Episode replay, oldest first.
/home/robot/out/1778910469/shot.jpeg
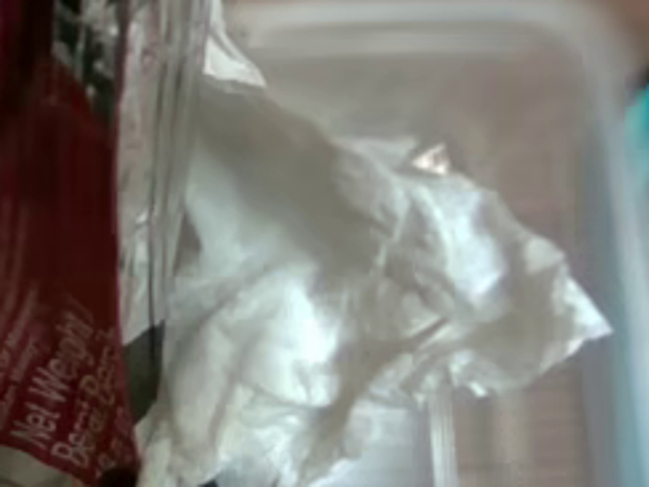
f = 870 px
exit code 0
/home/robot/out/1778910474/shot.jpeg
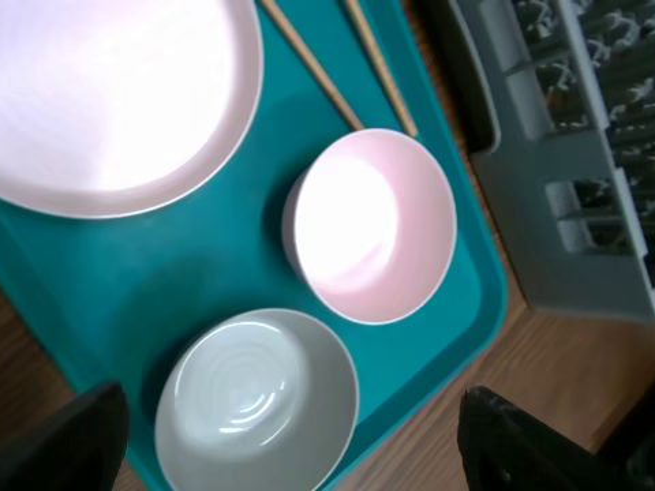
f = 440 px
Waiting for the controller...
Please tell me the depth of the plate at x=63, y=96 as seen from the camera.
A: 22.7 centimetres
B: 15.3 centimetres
A
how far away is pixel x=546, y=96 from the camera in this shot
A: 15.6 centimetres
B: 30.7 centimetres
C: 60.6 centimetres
B
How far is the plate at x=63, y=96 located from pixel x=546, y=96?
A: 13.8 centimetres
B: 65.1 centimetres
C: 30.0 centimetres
C
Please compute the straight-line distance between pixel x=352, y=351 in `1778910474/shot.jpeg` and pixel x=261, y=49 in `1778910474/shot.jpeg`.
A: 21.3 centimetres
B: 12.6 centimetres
A
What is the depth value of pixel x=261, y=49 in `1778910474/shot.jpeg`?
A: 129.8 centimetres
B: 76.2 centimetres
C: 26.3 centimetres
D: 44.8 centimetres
C
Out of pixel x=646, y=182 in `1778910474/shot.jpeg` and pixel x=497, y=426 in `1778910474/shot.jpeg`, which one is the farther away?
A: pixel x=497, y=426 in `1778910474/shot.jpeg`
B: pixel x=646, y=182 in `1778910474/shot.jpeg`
B
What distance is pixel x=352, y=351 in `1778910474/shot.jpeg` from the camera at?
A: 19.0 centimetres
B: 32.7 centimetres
B
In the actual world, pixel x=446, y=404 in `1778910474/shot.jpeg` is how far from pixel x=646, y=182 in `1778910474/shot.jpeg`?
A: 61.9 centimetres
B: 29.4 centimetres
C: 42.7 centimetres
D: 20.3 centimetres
B
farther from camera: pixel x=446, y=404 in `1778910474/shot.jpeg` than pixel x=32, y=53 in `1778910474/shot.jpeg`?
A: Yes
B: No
A
